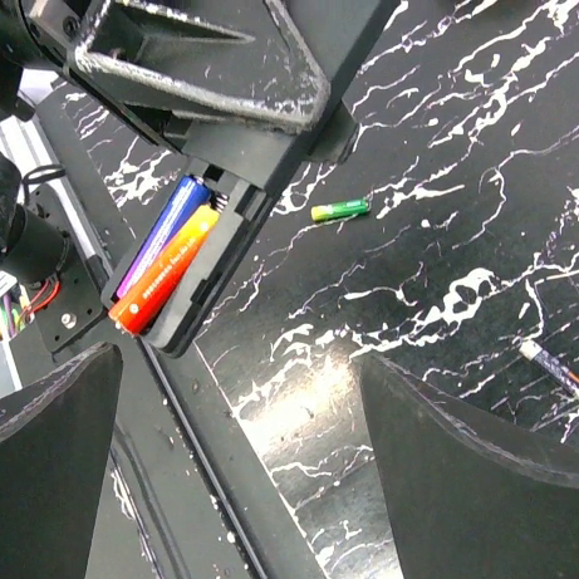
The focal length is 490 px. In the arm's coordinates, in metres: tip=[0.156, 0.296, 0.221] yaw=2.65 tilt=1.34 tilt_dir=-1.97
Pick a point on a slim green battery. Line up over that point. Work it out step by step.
Slim green battery: at (347, 207)
Spot straight below the gripper: (367, 462)
Offset right in the picture ≈ 0.011 m (as if seen from straight overhead; perspective puts the point's pixel left of the landing spot)
Offset up in the picture ≈ 0.185 m
Picture right, in the arm's axes = (cos(yaw), sin(yaw)) = (cos(2.65), sin(2.65)) = (-0.882, 0.472)
Picture up, in the arm's axes = (-sin(yaw), cos(yaw)) = (-0.472, -0.882)
Move = offset right × picture right + offset up × picture up = 0.011 × (-0.882, 0.472) + 0.185 × (-0.472, -0.882) = (-0.097, -0.158) m
New position = tip + move = (0.156, 0.296) + (-0.097, -0.158) = (0.059, 0.138) m
Distance to move = √((-0.097)² + (-0.158)²) = 0.185 m
Lined up to begin with (within 0.02 m)? 0.185 ≥ 0.02, so no
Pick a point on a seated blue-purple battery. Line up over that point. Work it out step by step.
Seated blue-purple battery: at (191, 194)
Spot straight below the gripper: (367, 462)
Offset right in the picture ≈ -0.002 m
Offset up in the picture ≈ 0.046 m
Picture right, in the arm's axes = (cos(yaw), sin(yaw)) = (cos(2.65), sin(2.65)) = (-0.882, 0.472)
Picture up, in the arm's axes = (-sin(yaw), cos(yaw)) = (-0.472, -0.882)
Move = offset right × picture right + offset up × picture up = -0.002 × (-0.882, 0.472) + 0.046 × (-0.472, -0.882) = (-0.020, -0.042) m
New position = tip + move = (0.156, 0.296) + (-0.020, -0.042) = (0.136, 0.254) m
Distance to move = √((-0.020)² + (-0.042)²) = 0.047 m
Lined up to begin with (within 0.02 m)? 0.047 ≥ 0.02, so no
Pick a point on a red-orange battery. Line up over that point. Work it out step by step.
Red-orange battery: at (150, 294)
Spot straight below the gripper: (367, 462)
Offset right in the picture ≈ -0.016 m
Offset up in the picture ≈ 0.017 m
Picture right, in the arm's axes = (cos(yaw), sin(yaw)) = (cos(2.65), sin(2.65)) = (-0.882, 0.472)
Picture up, in the arm's axes = (-sin(yaw), cos(yaw)) = (-0.472, -0.882)
Move = offset right × picture right + offset up × picture up = -0.016 × (-0.882, 0.472) + 0.017 × (-0.472, -0.882) = (0.006, -0.023) m
New position = tip + move = (0.156, 0.296) + (0.006, -0.023) = (0.162, 0.273) m
Distance to move = √(0.006² + (-0.023)²) = 0.024 m
Lined up to begin with (within 0.02 m)? 0.024 ≥ 0.02, so no
